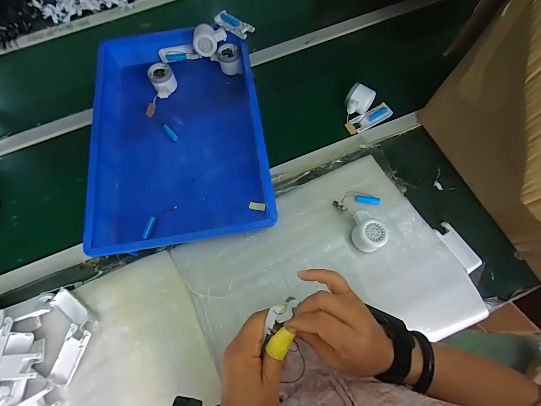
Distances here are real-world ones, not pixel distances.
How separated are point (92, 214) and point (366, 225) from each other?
523 mm

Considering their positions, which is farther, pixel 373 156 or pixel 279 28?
pixel 279 28

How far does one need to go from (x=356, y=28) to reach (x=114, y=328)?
0.910 metres

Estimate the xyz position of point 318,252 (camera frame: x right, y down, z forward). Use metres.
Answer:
(0.097, 0.101, 0.555)

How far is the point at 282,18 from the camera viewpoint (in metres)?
0.825

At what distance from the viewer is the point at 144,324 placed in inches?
19.93

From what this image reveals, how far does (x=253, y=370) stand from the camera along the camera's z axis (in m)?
0.258

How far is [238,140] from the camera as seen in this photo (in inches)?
25.62

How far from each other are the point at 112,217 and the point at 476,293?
2.412ft

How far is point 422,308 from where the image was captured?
521 mm

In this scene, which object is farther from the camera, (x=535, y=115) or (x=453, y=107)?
(x=453, y=107)

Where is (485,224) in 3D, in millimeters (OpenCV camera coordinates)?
(444, 45, 564)

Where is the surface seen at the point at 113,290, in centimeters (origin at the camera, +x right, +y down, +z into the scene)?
(-30.5, 17.1, 53.0)

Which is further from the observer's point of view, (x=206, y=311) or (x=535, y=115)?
(x=206, y=311)

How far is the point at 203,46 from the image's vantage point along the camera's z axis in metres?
0.674

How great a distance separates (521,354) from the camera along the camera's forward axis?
3.710 feet

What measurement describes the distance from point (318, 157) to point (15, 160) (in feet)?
2.278

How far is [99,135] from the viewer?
0.591m

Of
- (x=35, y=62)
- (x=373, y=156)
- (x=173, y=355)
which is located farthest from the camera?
(x=35, y=62)

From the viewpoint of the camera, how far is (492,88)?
0.439m

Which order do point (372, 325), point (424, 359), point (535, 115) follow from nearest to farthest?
point (372, 325)
point (424, 359)
point (535, 115)

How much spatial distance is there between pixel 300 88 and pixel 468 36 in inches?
15.20

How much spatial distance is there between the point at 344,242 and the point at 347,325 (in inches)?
12.07
